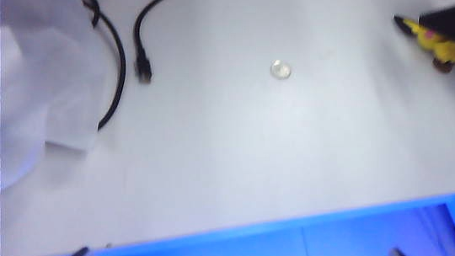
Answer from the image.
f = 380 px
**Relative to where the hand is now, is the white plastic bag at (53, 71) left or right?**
left

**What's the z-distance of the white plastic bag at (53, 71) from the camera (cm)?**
27.5 centimeters

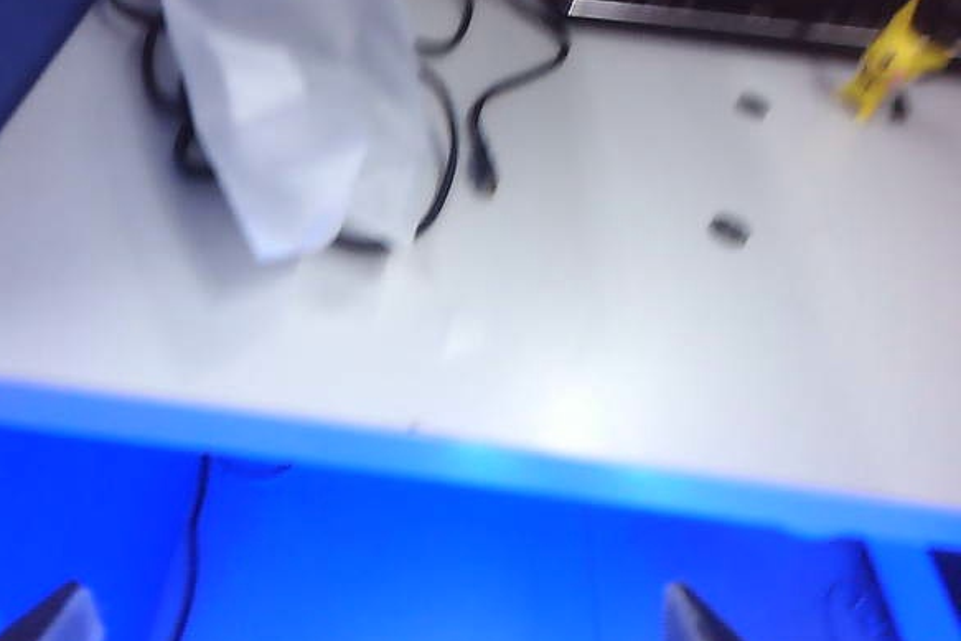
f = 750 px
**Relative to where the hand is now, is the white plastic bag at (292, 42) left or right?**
left

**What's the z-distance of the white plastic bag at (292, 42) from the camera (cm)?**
32.8 centimeters

